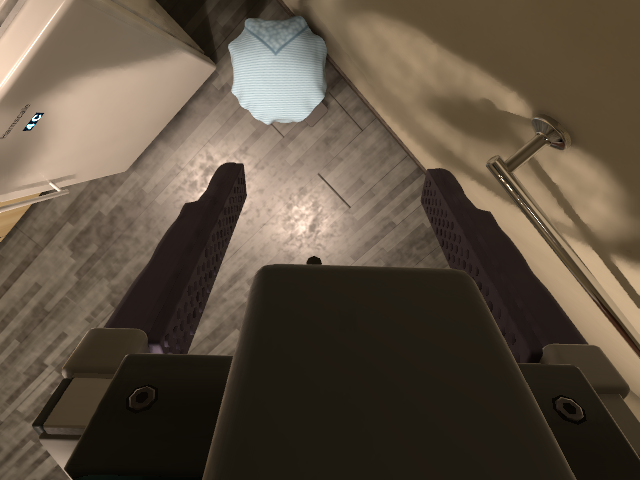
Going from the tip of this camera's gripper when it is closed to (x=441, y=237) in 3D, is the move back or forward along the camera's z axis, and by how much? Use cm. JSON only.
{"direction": "back", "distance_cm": 2.7}

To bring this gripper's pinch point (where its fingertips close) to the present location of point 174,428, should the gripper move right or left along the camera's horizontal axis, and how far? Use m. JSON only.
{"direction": "left", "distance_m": 0.028}

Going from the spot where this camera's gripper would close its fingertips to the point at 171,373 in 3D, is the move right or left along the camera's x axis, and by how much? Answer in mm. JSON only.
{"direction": "left", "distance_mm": 32}

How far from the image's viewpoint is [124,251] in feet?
5.188

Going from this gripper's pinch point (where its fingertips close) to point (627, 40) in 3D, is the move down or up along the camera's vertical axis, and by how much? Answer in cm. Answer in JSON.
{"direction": "up", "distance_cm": 10.2}

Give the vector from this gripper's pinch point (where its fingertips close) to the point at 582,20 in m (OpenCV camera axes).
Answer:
(0.175, -0.125, 0.084)

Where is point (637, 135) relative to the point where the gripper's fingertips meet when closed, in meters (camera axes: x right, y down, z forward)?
(0.248, -0.057, 0.125)

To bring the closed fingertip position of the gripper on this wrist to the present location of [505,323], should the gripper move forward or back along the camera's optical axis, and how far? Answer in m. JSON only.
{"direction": "back", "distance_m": 0.076}

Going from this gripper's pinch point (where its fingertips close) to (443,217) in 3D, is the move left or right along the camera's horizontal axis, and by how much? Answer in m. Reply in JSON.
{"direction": "right", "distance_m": 0.040}

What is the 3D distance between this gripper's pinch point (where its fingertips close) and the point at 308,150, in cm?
132.4

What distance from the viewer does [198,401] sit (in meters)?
0.057

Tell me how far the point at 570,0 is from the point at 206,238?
29.4 cm

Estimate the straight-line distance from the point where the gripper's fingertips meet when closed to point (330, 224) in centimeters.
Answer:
137.6

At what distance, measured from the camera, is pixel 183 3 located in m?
1.292

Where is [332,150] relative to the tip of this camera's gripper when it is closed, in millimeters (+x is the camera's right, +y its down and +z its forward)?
(43, -330, 1281)

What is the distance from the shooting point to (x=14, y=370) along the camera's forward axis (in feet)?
5.814

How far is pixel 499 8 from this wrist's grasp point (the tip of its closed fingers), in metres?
0.273

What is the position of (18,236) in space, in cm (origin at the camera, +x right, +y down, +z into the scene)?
(-129.5, -1.5, 156.1)

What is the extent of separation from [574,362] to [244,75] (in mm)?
1090

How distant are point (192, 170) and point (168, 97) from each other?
0.350m
